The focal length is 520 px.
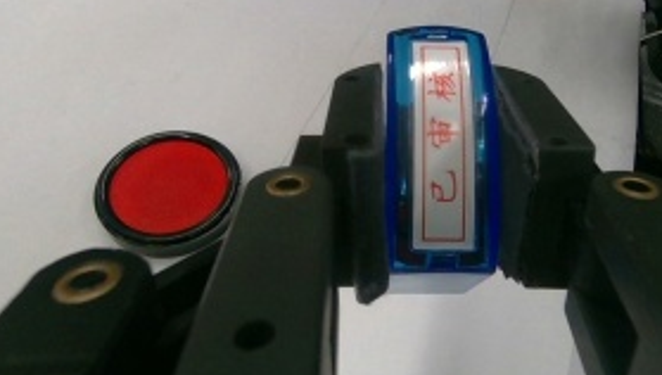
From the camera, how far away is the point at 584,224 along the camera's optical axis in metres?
0.079

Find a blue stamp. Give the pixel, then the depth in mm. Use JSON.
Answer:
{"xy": [442, 160], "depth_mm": 99}

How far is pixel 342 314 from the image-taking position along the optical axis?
24.5 cm

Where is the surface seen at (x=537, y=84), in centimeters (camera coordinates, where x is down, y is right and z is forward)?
(-2.2, 4.4, 10.5)

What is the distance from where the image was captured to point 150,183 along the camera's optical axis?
0.267 meters

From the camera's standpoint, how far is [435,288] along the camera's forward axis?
11.0 cm

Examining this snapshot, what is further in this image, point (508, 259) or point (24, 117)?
point (24, 117)

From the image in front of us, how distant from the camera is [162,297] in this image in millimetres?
76

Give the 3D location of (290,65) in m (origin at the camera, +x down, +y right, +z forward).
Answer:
(-0.080, -0.025, 0.336)

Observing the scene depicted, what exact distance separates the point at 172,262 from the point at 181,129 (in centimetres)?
8.2

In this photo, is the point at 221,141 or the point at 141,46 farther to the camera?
the point at 141,46

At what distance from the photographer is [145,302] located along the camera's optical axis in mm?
66

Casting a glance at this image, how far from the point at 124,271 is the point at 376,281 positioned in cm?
4.5

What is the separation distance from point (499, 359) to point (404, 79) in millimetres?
178

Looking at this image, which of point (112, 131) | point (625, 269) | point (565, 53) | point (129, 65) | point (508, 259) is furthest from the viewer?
point (565, 53)

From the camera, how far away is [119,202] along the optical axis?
0.853 feet

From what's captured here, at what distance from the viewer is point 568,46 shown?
36.6 cm

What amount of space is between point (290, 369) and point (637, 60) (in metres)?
0.408
